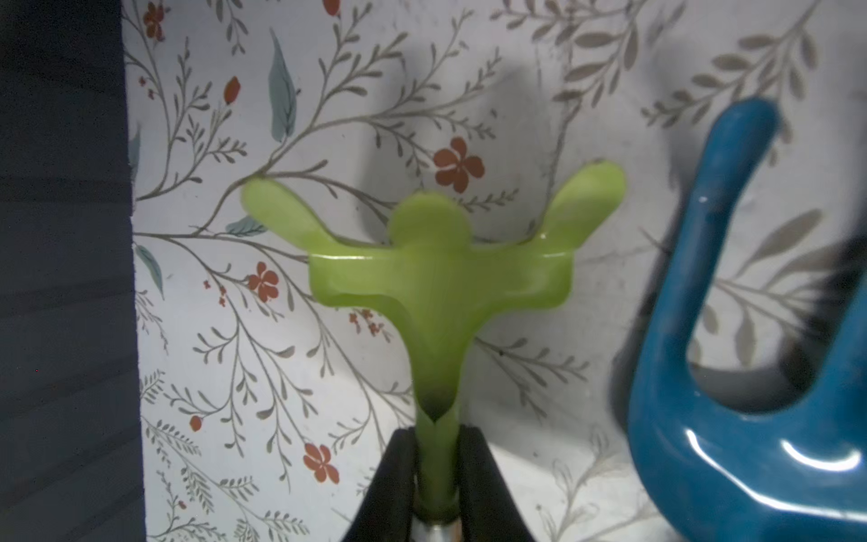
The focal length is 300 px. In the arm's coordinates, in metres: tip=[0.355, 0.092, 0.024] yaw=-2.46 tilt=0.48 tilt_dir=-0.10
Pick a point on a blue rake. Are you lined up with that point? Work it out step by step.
Blue rake: at (723, 445)
Going straight down, the gripper lands at: (444, 420)
Gap right in the picture ≈ 0.073 m
Gap up in the picture ≈ 0.013 m (measured parallel to the ground, though from here the point appears below the landing spot)
Picture right, in the arm's axes = (cos(yaw), sin(yaw)) = (cos(-2.46), sin(-2.46)) = (-0.777, -0.630)
Picture up, in the arm's axes = (-sin(yaw), cos(yaw)) = (0.630, -0.777)
Move = gap right · picture right + gap up · picture up = 0.073 · (-0.777, -0.630) + 0.013 · (0.630, -0.777) = (-0.049, -0.056) m
New position = tip + move = (0.355, 0.092) + (-0.049, -0.056) = (0.306, 0.036) m
Length of the move = √((-0.049)² + (-0.056)²) = 0.074 m
Lined up (within 0.02 m)? 0.074 ≥ 0.02, so no
